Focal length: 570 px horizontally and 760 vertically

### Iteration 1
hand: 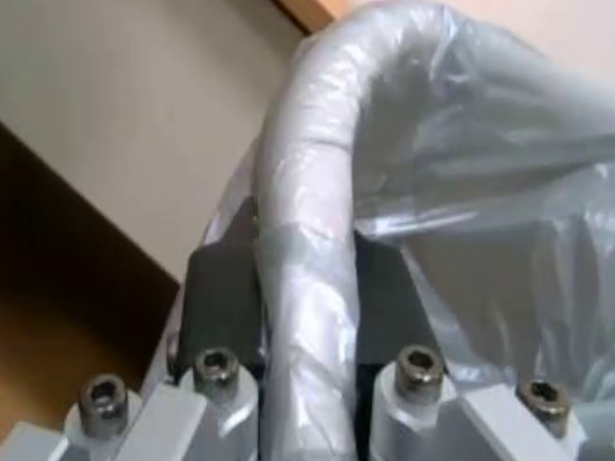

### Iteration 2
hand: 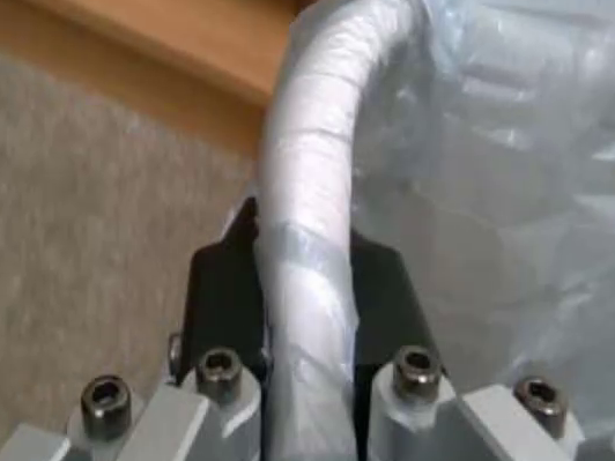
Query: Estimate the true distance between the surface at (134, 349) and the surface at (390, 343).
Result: 0.282 m
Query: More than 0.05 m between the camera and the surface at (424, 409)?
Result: yes
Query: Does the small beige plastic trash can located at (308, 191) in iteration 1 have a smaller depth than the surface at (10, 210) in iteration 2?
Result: yes
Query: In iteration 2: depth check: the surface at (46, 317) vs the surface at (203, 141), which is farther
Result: the surface at (203, 141)
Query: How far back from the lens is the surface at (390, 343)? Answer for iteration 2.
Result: 0.105 m
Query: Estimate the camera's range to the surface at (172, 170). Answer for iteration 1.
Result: 0.344 m
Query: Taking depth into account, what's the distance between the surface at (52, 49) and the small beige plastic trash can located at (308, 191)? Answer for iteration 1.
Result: 0.271 m
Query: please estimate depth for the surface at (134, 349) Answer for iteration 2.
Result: 0.353 m
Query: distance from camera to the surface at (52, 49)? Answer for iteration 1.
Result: 0.322 m
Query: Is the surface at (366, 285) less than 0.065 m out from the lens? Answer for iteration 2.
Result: no
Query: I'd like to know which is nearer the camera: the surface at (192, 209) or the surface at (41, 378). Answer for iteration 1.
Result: the surface at (192, 209)
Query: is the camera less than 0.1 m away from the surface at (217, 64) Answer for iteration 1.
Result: no
